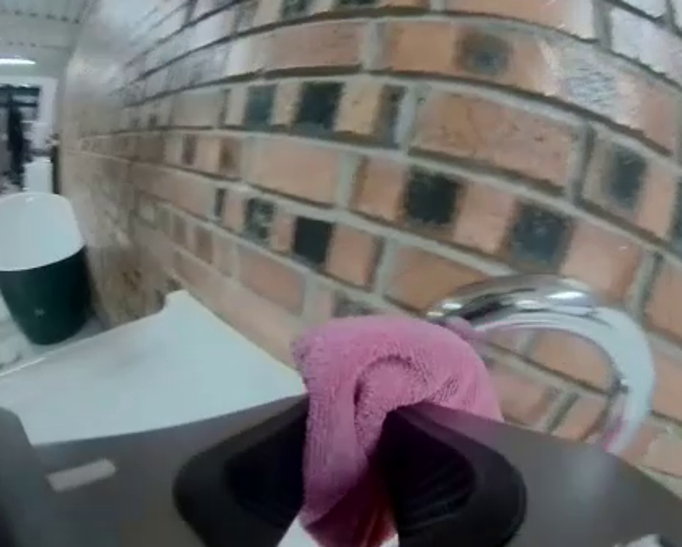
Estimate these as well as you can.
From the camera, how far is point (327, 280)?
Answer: 9 inches
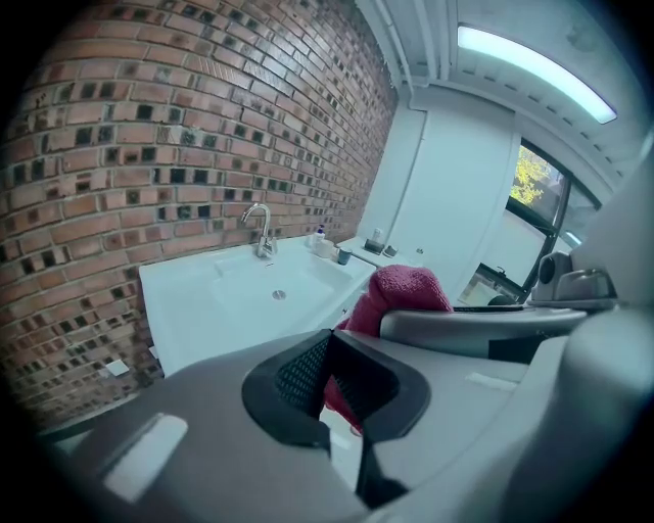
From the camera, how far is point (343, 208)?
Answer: 51 inches
